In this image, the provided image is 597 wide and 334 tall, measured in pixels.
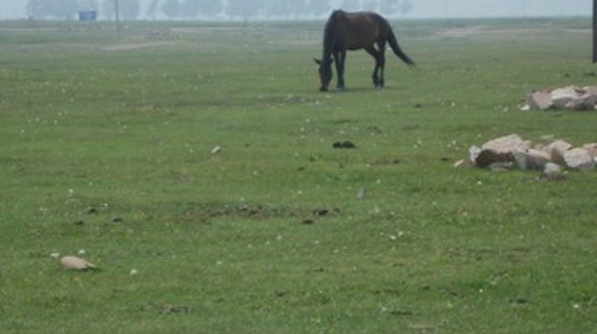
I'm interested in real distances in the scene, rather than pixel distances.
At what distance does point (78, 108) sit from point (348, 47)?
33.9 ft

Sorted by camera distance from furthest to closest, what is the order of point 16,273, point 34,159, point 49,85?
point 49,85, point 34,159, point 16,273

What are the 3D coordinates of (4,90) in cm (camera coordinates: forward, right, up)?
(4634, -933, 242)

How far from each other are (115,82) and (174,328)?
38066 millimetres

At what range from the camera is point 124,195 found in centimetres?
2206

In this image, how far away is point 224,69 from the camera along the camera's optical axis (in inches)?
2444

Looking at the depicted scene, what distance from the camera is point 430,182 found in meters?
22.6

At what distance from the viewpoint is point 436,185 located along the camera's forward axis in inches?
874

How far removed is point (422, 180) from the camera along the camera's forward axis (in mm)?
22805

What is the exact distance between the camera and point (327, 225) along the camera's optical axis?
19.0 m

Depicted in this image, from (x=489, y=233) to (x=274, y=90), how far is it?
92.0ft

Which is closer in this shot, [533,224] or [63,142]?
[533,224]

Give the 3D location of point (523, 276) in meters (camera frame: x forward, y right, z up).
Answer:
(15.33, 2.35, -1.15)

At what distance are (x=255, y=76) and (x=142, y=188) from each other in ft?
106

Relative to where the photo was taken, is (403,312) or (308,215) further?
(308,215)

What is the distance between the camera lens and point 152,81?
5188 centimetres

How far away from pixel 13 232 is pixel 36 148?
1045cm

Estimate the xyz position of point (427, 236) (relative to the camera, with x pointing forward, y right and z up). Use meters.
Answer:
(17.93, 1.57, -0.85)

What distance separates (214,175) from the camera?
24253 millimetres

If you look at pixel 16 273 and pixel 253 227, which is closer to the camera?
pixel 16 273

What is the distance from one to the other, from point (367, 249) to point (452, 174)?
642 cm

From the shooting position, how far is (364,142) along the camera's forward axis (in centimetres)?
2911

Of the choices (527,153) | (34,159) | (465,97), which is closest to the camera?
(527,153)
